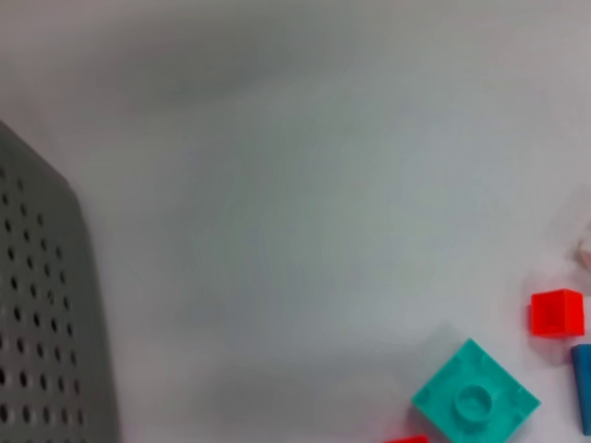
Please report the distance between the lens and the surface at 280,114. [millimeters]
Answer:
260 mm from the camera.
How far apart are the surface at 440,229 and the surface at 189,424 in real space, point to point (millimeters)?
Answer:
Somewhere around 127 mm.
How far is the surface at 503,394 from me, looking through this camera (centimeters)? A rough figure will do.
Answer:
Its depth is about 20 cm.
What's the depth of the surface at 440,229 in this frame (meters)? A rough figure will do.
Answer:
0.23 m.
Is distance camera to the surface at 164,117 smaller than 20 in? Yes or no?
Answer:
yes
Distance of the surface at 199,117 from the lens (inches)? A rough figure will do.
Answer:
Roughly 10 in from the viewpoint.
